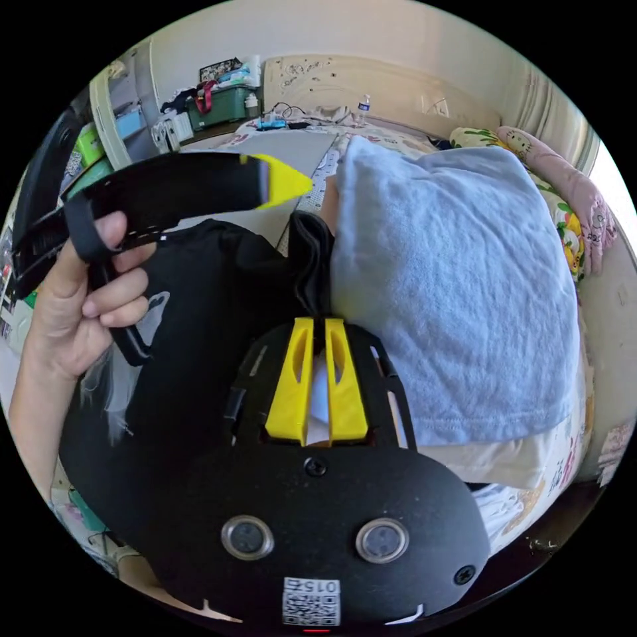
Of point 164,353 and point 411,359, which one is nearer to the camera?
point 411,359

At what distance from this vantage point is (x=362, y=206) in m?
0.226

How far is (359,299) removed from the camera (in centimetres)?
20.7

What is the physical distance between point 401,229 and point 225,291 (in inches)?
13.56

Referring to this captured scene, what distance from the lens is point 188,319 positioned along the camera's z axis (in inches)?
13.38

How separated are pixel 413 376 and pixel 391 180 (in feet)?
0.887

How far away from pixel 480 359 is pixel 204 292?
495 millimetres

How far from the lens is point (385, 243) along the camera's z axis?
0.201 meters

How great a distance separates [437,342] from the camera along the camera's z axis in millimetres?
181

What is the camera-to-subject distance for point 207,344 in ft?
1.059

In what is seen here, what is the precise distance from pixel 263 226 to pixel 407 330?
46.8 cm

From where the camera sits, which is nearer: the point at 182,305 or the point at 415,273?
the point at 415,273

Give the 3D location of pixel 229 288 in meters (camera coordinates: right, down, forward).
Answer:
(-0.193, -0.072, 0.367)

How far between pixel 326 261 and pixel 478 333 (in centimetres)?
20.7

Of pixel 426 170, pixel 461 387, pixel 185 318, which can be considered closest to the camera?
pixel 461 387

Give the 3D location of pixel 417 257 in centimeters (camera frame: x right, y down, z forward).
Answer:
(11.0, -7.3, 18.9)

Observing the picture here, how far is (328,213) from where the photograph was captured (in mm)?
347

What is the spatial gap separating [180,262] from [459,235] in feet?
1.945

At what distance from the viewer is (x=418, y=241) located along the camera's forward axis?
0.627 ft

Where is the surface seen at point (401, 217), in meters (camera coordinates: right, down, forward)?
(0.100, -0.129, 0.200)

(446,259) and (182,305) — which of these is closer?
(446,259)

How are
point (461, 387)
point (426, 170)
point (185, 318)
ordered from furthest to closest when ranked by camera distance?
point (185, 318)
point (426, 170)
point (461, 387)

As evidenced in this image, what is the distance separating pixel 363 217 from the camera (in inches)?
8.68
